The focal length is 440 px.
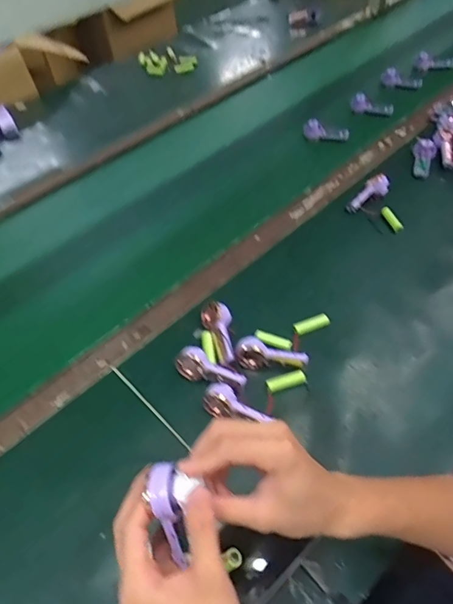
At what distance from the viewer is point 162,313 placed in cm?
67.7

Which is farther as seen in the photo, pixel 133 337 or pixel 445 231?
pixel 445 231

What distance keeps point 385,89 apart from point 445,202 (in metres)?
0.398

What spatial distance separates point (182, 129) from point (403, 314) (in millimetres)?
709

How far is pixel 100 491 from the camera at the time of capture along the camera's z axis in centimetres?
52.6

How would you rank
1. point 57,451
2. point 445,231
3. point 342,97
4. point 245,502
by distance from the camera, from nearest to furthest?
point 245,502
point 57,451
point 445,231
point 342,97

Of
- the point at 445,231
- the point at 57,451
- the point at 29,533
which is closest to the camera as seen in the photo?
the point at 29,533

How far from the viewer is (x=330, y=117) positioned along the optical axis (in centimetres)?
98.2

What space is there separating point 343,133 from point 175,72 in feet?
1.788

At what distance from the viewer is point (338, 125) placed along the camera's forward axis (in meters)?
0.965

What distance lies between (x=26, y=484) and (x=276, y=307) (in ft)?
1.313

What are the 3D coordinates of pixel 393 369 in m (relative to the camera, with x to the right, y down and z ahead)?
(0.221, 0.090, 0.589)

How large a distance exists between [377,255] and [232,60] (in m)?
0.794

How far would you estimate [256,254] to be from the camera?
760 millimetres

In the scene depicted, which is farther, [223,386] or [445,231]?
[445,231]

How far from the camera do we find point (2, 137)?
1068mm

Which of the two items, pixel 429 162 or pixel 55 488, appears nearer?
pixel 55 488

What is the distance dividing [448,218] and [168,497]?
0.639m

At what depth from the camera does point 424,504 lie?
0.385m

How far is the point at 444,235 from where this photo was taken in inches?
28.02

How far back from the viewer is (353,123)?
38.49 inches

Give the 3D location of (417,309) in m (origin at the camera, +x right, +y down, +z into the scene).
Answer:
(0.281, 0.011, 0.654)

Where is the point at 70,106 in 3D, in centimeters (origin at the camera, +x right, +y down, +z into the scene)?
(-40.9, -51.4, 116.8)
